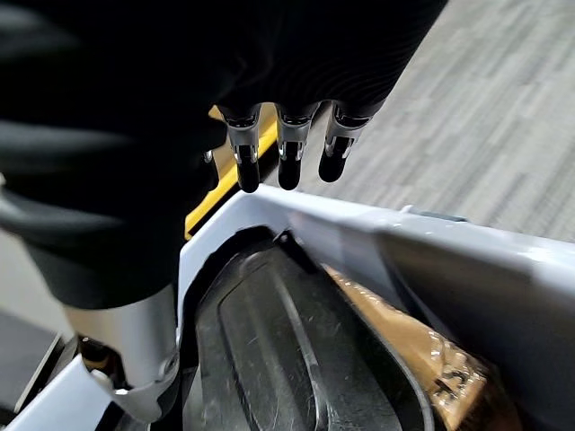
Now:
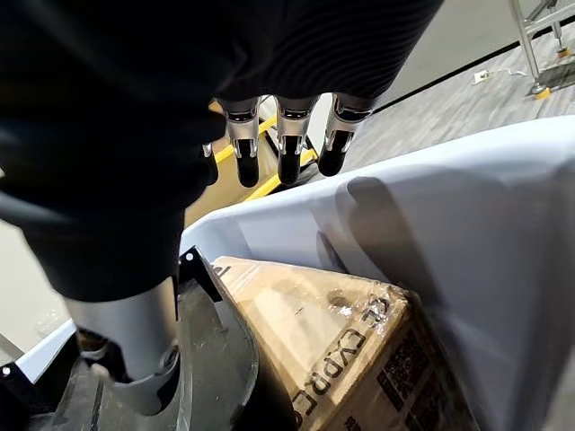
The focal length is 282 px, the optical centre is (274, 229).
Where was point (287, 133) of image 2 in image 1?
moved
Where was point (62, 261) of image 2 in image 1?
on the gripper
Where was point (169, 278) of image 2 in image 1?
on the gripper
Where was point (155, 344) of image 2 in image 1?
on the gripper
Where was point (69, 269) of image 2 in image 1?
on the gripper
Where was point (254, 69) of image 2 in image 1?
on the gripper
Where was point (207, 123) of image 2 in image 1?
on the gripper
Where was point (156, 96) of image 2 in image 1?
on the gripper
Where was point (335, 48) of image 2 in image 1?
on the gripper
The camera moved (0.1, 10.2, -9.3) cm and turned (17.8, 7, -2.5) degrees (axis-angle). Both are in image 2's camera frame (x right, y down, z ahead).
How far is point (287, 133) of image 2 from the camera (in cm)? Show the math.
Match in image 1: it moved, so can't triangulate
Estimated depth ≈ 16.5 cm
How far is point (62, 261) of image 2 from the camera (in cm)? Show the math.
Match in image 1: it moves with the camera, so can't triangulate
Estimated depth ≈ 6.9 cm
